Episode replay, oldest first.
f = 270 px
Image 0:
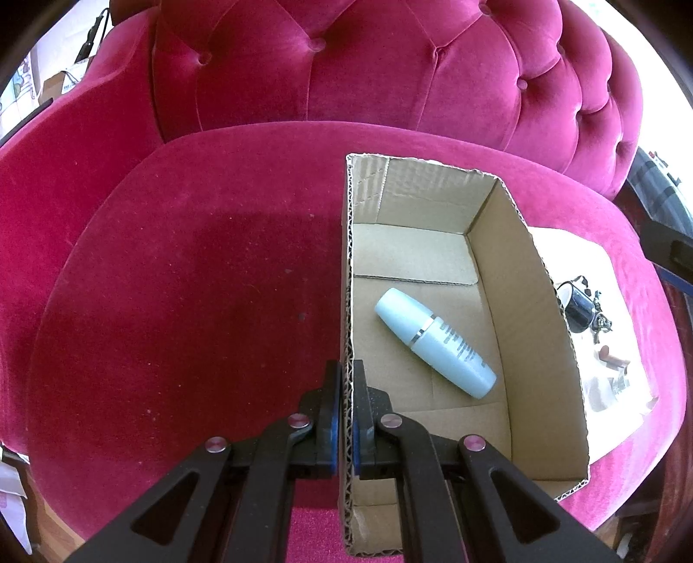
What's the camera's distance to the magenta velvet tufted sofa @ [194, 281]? 17.2 centimetres
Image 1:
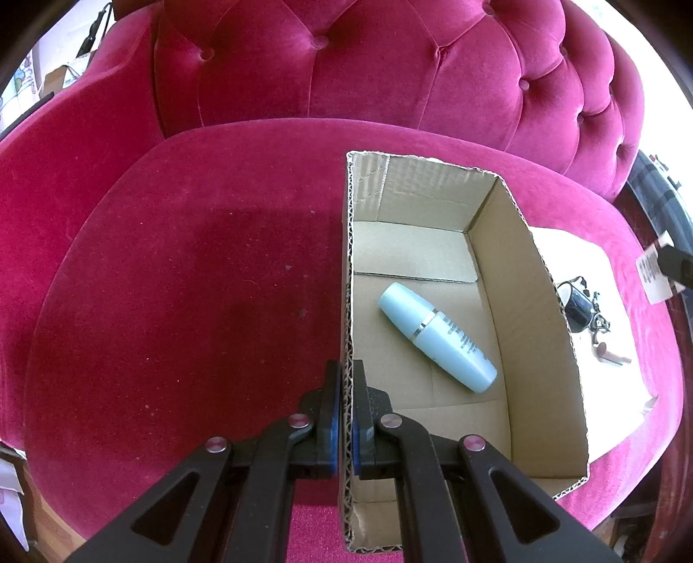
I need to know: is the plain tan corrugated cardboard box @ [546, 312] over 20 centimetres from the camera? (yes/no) no
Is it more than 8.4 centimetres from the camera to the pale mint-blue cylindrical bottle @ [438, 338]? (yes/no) yes
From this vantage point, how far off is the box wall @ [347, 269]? 10.9 centimetres
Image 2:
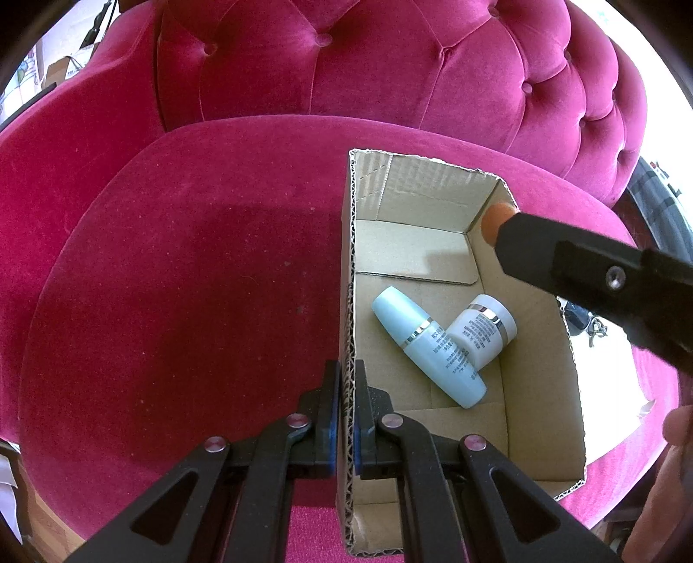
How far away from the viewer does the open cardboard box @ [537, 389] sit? 11.6 centimetres
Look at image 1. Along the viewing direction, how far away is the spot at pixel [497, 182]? 15.8 centimetres
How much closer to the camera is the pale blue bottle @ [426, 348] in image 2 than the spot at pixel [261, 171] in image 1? 10.4 centimetres
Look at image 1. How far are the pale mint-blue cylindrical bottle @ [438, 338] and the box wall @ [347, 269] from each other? 6.7 centimetres
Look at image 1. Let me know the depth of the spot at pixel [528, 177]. 30.8 centimetres
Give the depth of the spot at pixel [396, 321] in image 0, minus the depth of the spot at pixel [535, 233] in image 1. -7.2 centimetres
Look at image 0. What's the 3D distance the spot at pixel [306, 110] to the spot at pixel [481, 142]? 30.0 centimetres
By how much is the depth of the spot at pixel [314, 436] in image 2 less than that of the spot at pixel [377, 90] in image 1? 23.5 centimetres
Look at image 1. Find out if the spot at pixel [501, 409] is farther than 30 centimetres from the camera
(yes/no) no
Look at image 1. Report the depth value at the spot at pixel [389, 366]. 15.3 centimetres
